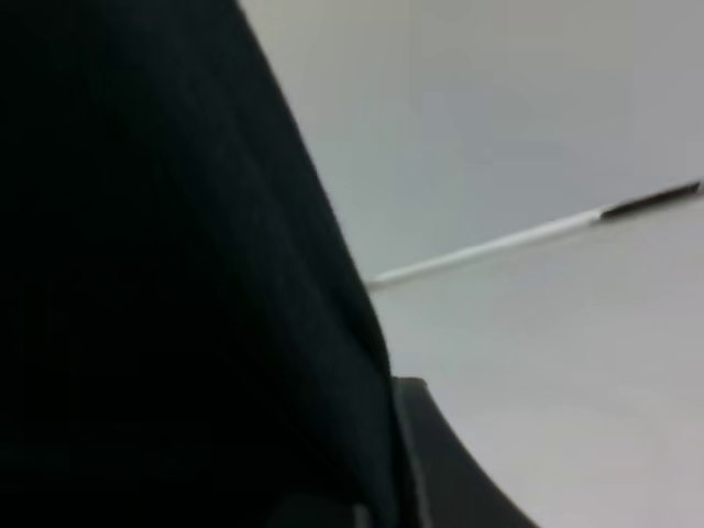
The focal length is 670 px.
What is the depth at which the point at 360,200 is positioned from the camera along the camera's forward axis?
1.078 ft

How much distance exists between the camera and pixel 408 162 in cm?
29.8

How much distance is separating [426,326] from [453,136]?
4.46 inches

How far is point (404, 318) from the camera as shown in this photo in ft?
1.174

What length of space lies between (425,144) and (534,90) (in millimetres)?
56

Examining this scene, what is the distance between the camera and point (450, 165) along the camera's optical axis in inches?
11.39

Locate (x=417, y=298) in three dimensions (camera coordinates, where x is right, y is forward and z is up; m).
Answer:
(0.033, 0.347, -0.017)

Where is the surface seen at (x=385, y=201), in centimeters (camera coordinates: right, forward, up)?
(1.5, 32.2, 3.0)

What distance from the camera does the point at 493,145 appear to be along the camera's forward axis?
27.0cm

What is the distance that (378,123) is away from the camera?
29.1 cm

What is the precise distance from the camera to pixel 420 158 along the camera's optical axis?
0.965 ft

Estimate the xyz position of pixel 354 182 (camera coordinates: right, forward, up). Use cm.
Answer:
(0.0, 32.1, 4.0)

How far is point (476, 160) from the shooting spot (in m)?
0.280

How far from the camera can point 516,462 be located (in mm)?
361

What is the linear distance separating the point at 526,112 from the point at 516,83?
13 mm

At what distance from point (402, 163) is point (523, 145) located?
5.8cm
